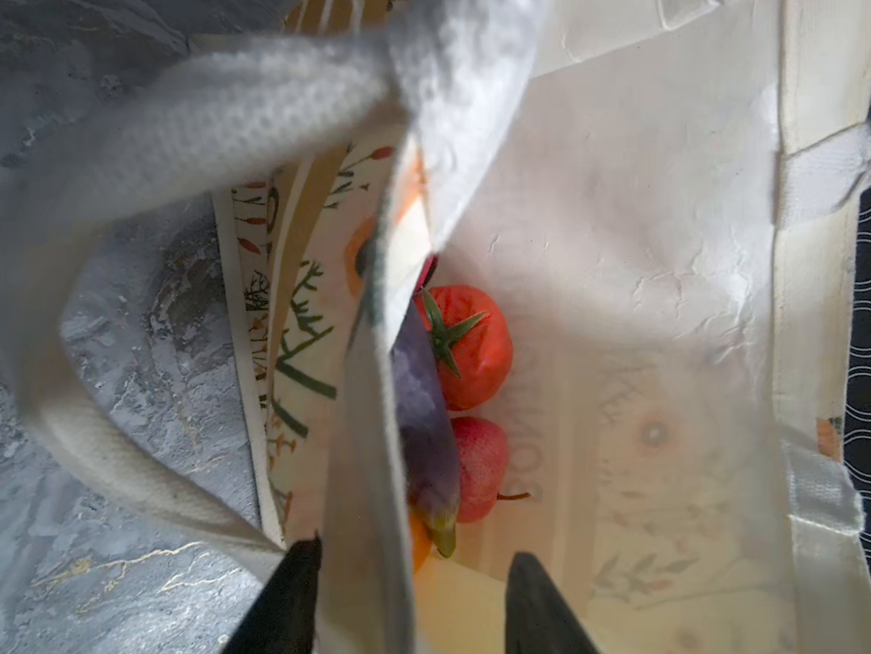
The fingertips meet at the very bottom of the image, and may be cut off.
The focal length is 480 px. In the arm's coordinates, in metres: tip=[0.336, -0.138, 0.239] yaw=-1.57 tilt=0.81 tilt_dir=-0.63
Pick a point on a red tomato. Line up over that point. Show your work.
Red tomato: pixel (468, 347)
Going straight down, the gripper lands at: (216, 496)
Offset right in the image ≈ 0.116 m
Offset up in the image ≈ 0.082 m
Image right, in the arm's axes = (cos(yaw), sin(yaw)) = (cos(-1.57), sin(-1.57)) = (0.001, -1.000)
Image up, in the arm's axes = (-sin(yaw), cos(yaw)) = (1.000, 0.001)
Move = offset right × image right + offset up × image up = 0.116 × (0.001, -1.000) + 0.082 × (1.000, 0.001) = (0.082, -0.116) m
New position = tip + move = (0.336, -0.138) + (0.082, -0.116) = (0.418, -0.254) m
Length of the move = √(0.082² + (-0.116)²) = 0.142 m
Lined up to begin with (within 0.02 m)? 0.142 ≥ 0.02, so no
